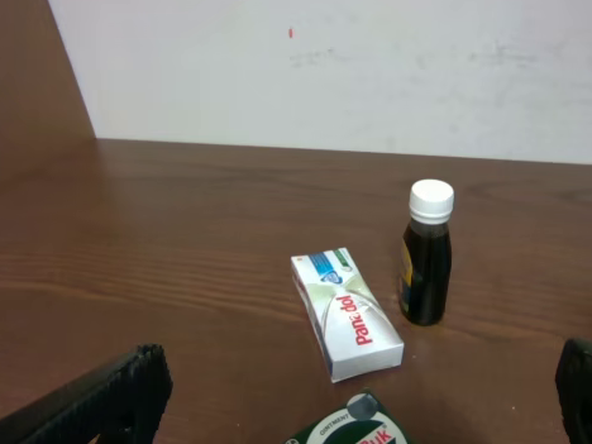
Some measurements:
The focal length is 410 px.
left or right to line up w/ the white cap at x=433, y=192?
right
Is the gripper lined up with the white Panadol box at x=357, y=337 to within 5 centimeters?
No.
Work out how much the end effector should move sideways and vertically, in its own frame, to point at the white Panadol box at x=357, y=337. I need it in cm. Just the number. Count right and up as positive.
0.3, -12.2
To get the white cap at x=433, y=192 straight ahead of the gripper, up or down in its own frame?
down
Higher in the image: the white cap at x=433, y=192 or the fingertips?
The white cap at x=433, y=192.
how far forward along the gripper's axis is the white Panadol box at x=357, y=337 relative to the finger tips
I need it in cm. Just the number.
14.2
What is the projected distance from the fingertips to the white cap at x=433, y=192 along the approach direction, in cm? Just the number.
18.5
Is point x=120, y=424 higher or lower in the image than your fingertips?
Lower.
